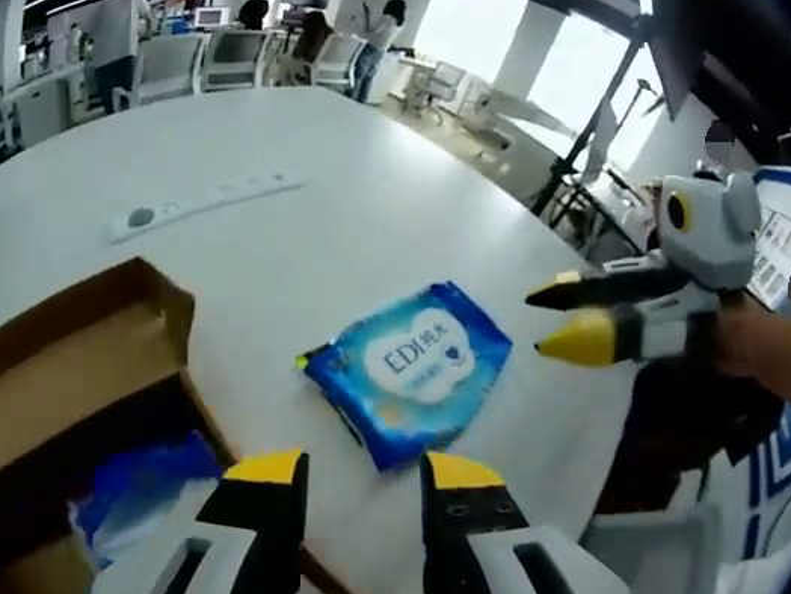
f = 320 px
Input: Which side should I shove the white power strip @ (142, 219) from, left or right, so it slides out of the frame across the closer side edge?
Output: right
Input: To switch this shot from landscape to portrait, suppose you rotate it a quarter turn to the right, clockwise. Would the white power strip @ (142, 219) then sit below or above the blue wipes pack @ (406, 377)?
Output: above
